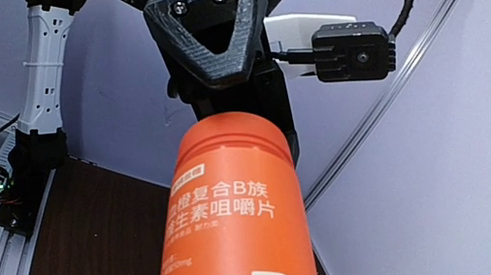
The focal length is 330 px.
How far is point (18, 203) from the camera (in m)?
0.474
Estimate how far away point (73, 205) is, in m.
0.567
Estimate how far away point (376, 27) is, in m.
0.183
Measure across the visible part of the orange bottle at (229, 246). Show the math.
True size ≈ 4.5 cm
Endpoints: (164, 246), (310, 246)
Size in the image = 310 - 164 = 146 px
